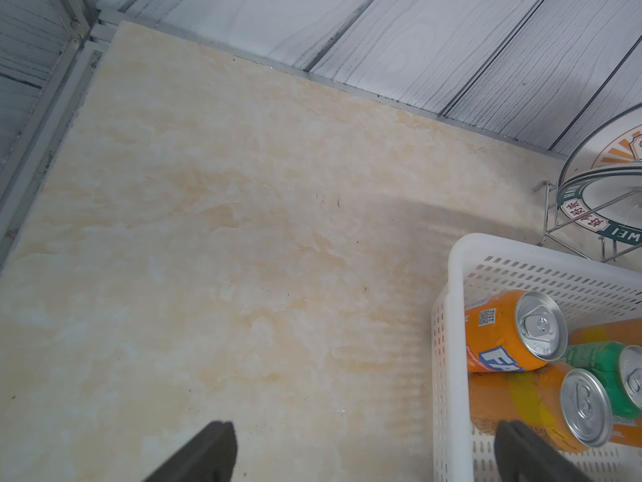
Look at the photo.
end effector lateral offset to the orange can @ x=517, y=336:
12.6 cm to the right
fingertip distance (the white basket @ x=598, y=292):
36.2 cm
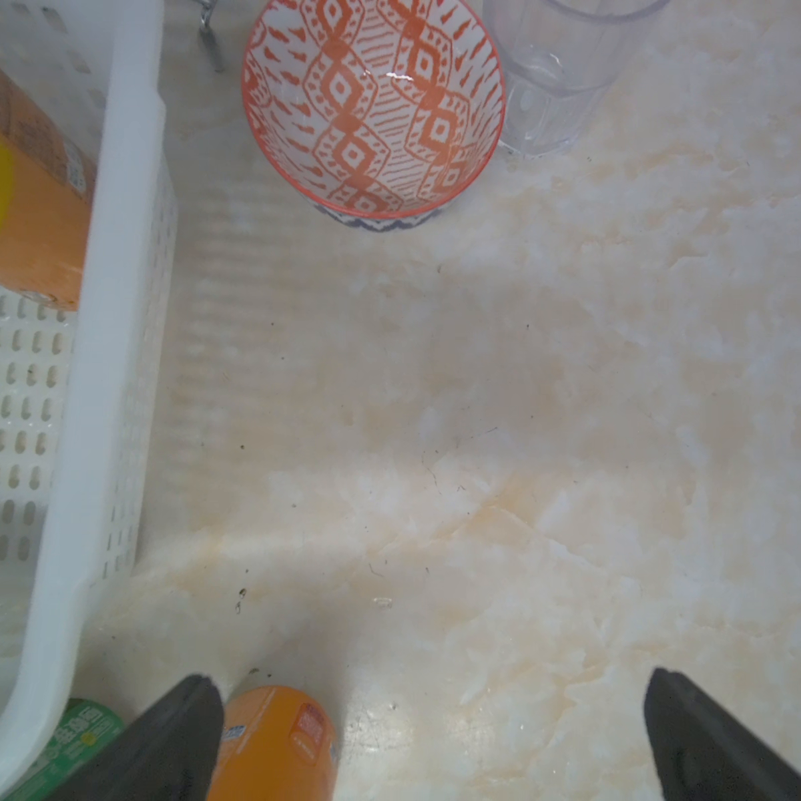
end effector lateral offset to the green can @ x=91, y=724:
15.2 cm to the left
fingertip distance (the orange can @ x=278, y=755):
12.3 cm
